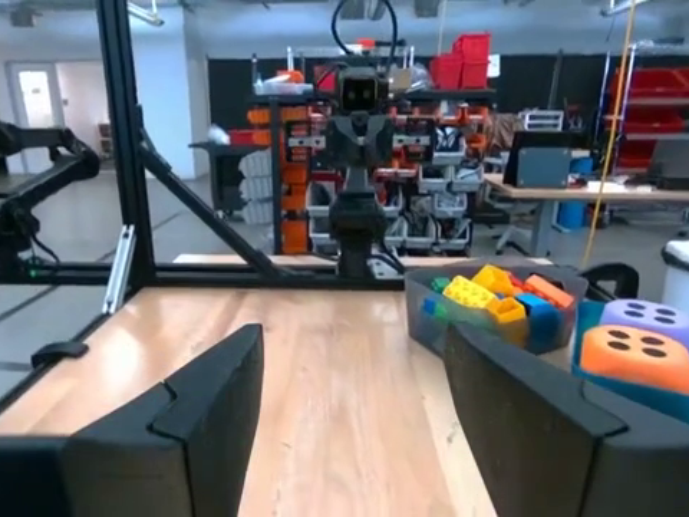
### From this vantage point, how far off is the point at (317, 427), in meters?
0.433 m

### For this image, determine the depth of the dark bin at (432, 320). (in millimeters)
561 mm

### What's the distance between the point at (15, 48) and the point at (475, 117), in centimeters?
483.9 cm

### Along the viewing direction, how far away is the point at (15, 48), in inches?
178.1 in

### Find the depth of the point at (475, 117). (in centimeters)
225.4 cm

